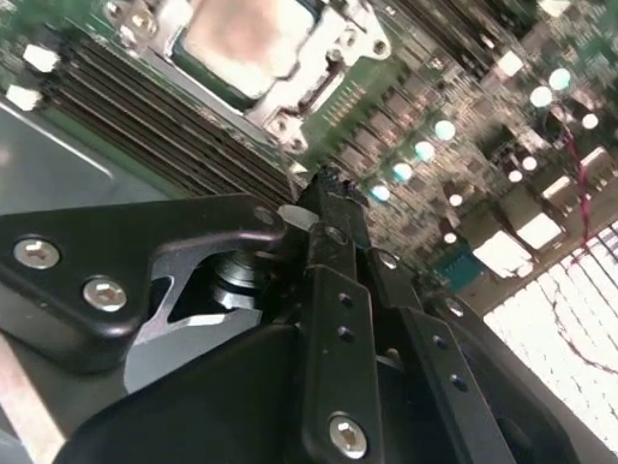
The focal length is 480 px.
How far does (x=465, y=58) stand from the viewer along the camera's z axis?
0.639 feet

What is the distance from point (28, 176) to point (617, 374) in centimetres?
26.0

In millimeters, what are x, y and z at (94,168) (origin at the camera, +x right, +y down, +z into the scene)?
(-101, -30, 220)

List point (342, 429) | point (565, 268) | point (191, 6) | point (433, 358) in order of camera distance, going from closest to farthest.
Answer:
point (342, 429), point (433, 358), point (191, 6), point (565, 268)

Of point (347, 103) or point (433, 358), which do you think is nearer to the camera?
point (433, 358)

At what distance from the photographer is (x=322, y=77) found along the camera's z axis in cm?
19.8

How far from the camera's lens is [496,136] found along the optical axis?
0.217 m

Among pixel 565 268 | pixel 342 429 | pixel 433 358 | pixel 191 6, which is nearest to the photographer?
pixel 342 429

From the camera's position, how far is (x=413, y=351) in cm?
8.8

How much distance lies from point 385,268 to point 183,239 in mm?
53

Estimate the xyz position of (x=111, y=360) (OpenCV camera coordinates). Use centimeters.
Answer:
(-2.9, 1.8, 6.8)

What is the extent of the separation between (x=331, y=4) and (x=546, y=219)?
0.424 feet

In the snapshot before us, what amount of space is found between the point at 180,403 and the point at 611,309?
17.7 cm

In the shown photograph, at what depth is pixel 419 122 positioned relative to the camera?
215 mm

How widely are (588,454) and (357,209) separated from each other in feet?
0.275

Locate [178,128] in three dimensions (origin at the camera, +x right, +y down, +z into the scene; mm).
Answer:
(-60, -48, 217)

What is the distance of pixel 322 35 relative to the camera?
188mm

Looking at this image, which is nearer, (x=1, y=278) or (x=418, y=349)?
(x=1, y=278)

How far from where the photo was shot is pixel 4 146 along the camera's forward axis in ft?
0.709

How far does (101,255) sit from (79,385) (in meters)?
0.020

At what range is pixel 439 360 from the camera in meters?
0.086

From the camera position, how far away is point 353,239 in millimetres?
126

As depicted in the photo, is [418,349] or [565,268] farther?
[565,268]
